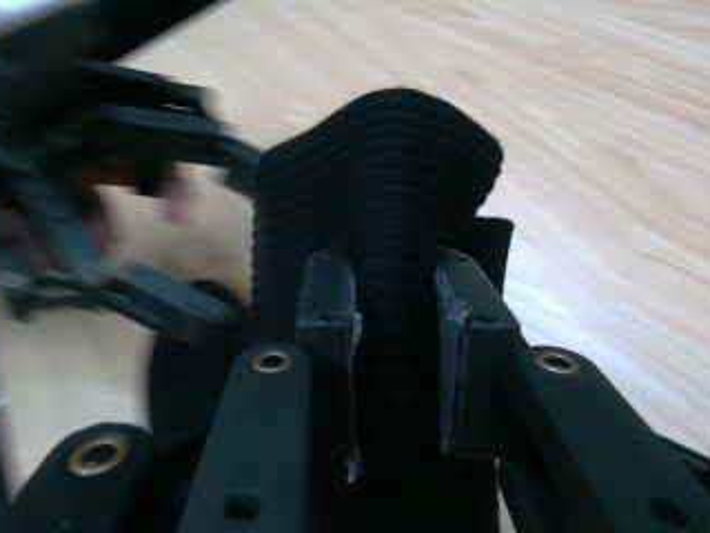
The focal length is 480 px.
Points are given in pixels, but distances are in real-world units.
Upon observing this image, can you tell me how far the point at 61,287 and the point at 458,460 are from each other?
0.133 meters

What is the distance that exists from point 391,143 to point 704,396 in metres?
0.180

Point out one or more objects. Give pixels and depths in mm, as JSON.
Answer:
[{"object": "sock", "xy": [391, 200], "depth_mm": 93}]

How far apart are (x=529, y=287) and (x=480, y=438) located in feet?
0.550

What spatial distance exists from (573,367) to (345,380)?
3.3cm

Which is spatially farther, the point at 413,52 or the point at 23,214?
the point at 413,52

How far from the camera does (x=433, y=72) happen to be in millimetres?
341

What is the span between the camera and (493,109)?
1.006 feet

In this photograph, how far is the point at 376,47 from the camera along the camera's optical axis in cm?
37.3

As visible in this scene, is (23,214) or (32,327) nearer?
(23,214)

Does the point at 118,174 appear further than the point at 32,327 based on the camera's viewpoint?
No

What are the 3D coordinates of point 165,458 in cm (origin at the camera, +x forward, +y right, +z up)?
(6.2, -2.5, -2.5)

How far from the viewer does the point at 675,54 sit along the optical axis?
11.84 inches

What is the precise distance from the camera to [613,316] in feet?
0.713

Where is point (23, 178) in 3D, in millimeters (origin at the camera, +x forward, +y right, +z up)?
(160, -113, 30)

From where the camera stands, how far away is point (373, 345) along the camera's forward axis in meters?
0.086

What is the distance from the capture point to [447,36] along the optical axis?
0.362 metres

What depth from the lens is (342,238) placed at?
99 millimetres
